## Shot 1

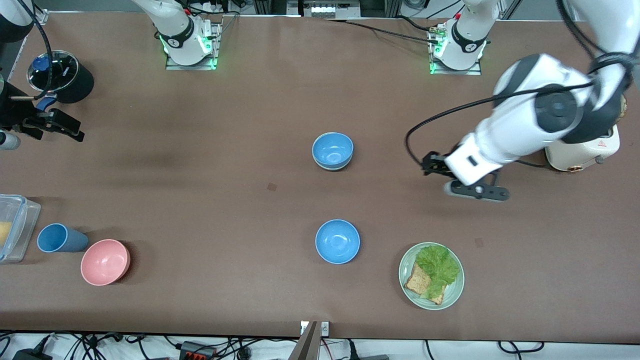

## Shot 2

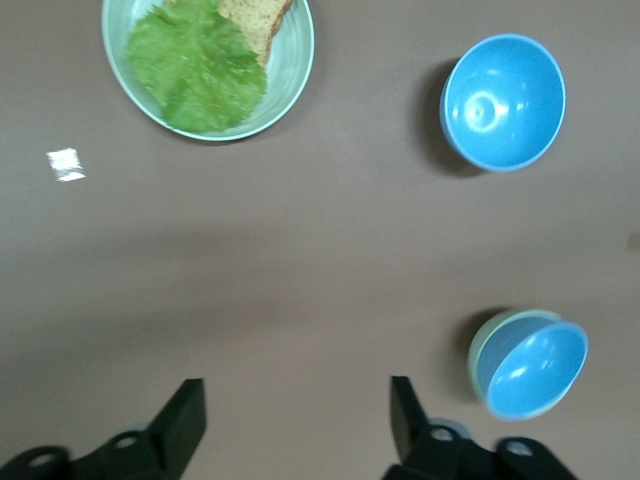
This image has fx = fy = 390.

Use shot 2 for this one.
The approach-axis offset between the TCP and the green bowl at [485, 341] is 281 mm.
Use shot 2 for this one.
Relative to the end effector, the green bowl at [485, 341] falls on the right.
